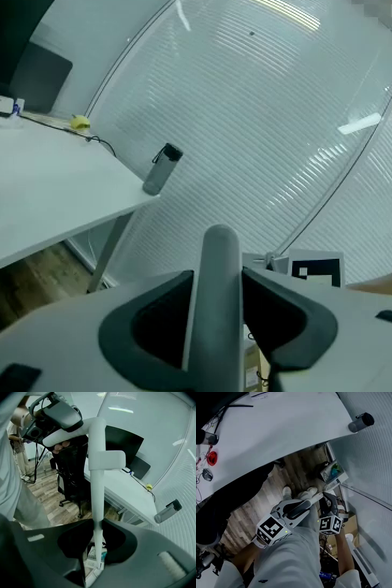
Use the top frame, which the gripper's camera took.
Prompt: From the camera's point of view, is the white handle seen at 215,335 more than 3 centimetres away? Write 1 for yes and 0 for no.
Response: 1

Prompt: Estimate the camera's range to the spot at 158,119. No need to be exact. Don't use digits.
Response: sixty-eight centimetres

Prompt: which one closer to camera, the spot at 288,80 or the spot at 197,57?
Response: the spot at 288,80

